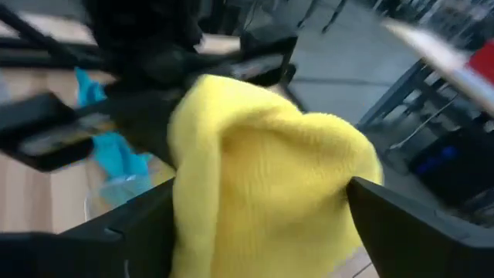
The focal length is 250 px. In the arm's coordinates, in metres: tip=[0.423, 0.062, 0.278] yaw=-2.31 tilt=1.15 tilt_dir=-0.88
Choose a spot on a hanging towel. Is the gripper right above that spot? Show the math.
Hanging towel: pixel (262, 177)
Spot straight below the gripper: (273, 182)
Gap right in the image: about -0.010 m
Gap up in the image: about -0.007 m
Image right, in the arm's axes = (cos(yaw), sin(yaw)) = (cos(-2.31), sin(-2.31)) = (-0.674, -0.739)
Image up, in the arm's axes = (-sin(yaw), cos(yaw)) = (0.739, -0.674)
Move = gap right * image right + gap up * image up = -0.010 * (-0.674, -0.739) + (-0.007) * (0.739, -0.674) = (0.002, 0.012) m
Goal = tip + move = (0.423, 0.062) + (0.002, 0.012) = (0.425, 0.074) m
Length of the move = sqrt(0.002^2 + 0.012^2) = 0.012 m
Lined up (within 0.02 m)? 0.012 < 0.02, so yes
